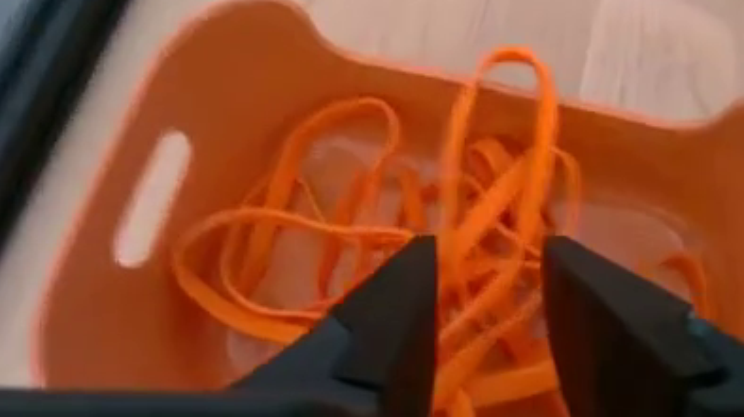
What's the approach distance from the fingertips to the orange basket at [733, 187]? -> Roughly 4.3 centimeters
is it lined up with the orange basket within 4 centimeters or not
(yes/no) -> No
